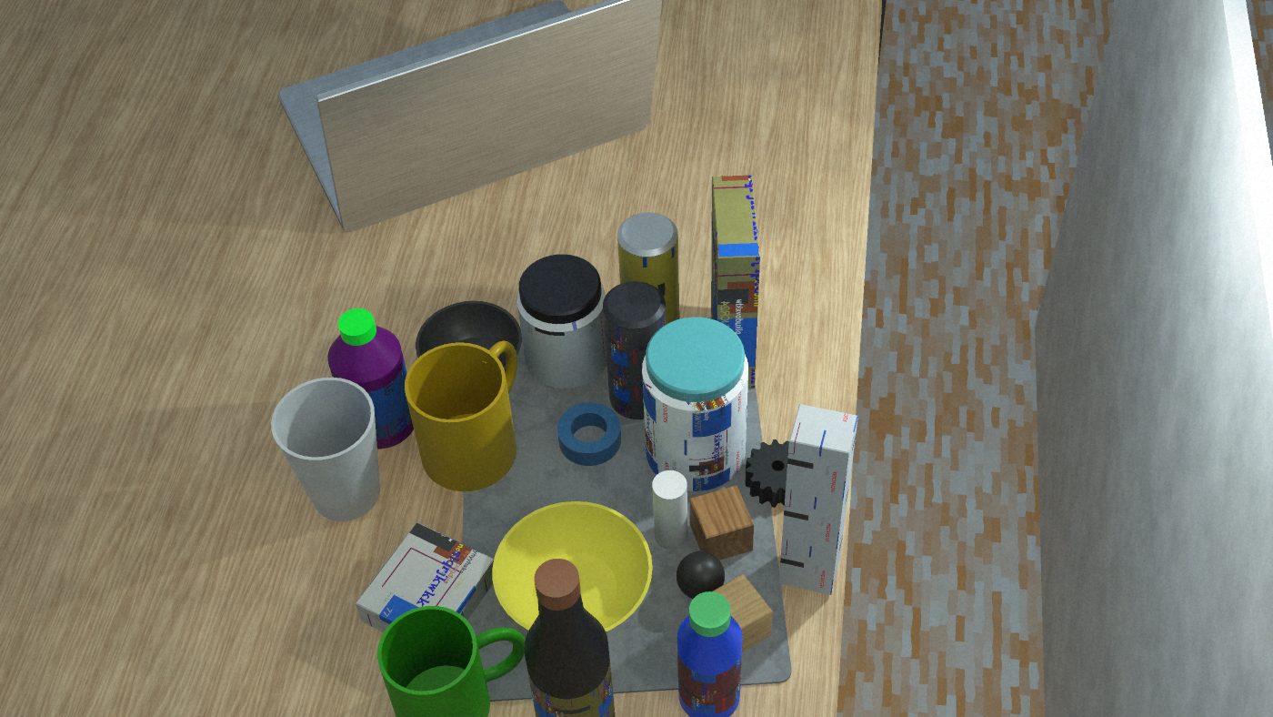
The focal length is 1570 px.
Tell me: the bottle at 566,649 or the box at 736,261, which is nearer the camera?
the bottle

What's the depth of the spot at pixel 700,338 in this frame? A rough figure will do.
1.3 metres

camera to the spot at pixel 857,468 distance pls
A rough figure will do.
2.3 metres

Depth reading at the spot at pixel 522,604? A rough figure will do.
1.3 metres

how far away is the spot at pixel 449,341 from the camera in this shot
A rough figure will do.
1.5 metres

What depth would a depth sensor at the camera report for the spot at pixel 471,172? A rough figure will do.
1.6 metres

how about the spot at pixel 830,45, is it farther than 0.8 metres from the camera
yes

